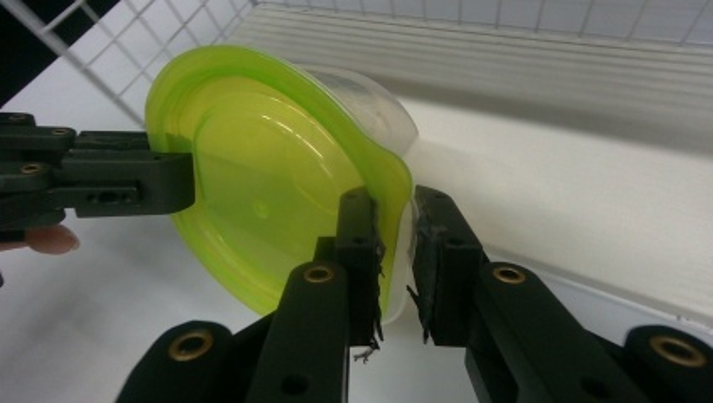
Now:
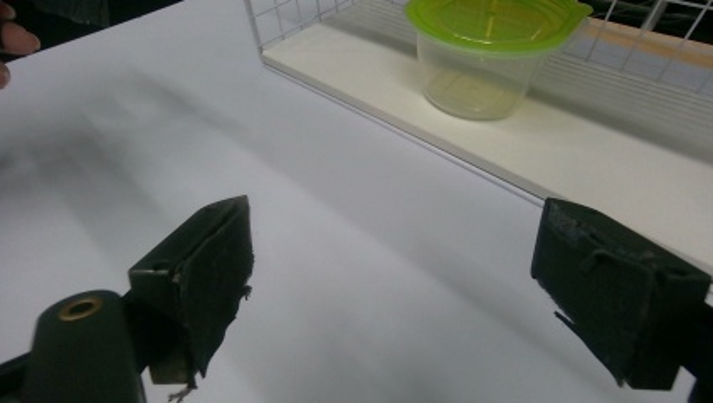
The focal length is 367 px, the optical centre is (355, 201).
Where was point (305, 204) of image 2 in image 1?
hidden
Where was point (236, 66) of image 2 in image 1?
hidden
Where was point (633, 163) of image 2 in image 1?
[626, 184]
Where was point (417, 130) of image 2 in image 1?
hidden
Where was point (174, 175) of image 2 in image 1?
[86, 345]
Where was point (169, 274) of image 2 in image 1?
on the gripper
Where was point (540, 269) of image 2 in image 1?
on the gripper
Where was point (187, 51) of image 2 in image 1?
hidden
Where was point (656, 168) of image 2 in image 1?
[657, 184]
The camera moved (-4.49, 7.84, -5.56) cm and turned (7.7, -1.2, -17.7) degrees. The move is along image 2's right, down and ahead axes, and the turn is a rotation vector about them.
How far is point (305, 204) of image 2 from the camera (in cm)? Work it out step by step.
Same point in image 1: hidden, so can't triangulate
Estimated depth ≈ 23.5 cm
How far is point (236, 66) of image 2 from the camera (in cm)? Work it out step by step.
Same point in image 1: hidden, so can't triangulate
Estimated depth ≈ 35.2 cm
